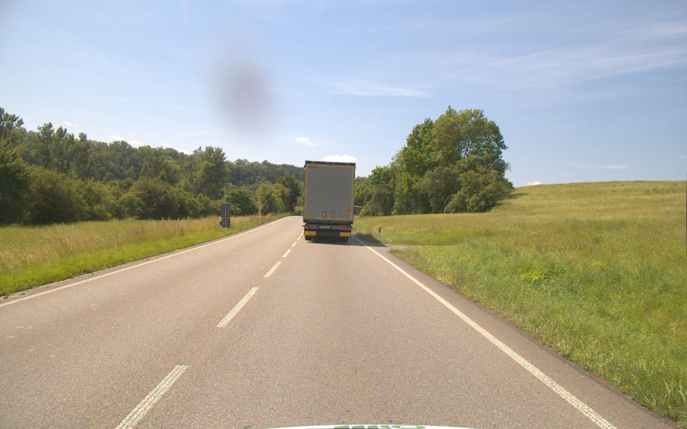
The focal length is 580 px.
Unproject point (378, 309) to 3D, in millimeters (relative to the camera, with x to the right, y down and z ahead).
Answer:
(479, 1530, 9469)

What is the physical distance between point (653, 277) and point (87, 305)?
10.7 m

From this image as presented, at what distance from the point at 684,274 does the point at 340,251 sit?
13987mm

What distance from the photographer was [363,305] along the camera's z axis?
9.79m

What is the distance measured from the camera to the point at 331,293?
36.7ft

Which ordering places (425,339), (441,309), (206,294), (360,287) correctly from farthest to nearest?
(360,287) → (206,294) → (441,309) → (425,339)

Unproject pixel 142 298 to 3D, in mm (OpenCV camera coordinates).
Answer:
(-3573, 1446, 9985)

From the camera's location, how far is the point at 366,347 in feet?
22.0

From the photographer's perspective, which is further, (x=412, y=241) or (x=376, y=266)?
(x=412, y=241)

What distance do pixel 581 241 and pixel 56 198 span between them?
58.5m

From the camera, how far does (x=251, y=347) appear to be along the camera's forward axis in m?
6.70

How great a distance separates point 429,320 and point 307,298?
109 inches

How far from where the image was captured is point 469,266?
16.6 m

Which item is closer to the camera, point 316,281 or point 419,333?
point 419,333

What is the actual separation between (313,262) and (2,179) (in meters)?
47.1

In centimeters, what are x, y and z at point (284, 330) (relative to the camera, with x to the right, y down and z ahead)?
(-85, 149, 759)

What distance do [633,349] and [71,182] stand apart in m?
71.0

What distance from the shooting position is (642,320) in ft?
32.8

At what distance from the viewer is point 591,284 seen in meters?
12.3

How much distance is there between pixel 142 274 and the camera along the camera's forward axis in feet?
44.9

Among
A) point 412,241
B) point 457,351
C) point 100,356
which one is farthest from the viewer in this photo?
point 412,241

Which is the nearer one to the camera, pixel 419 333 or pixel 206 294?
pixel 419 333

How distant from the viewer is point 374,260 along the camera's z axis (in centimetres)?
1956
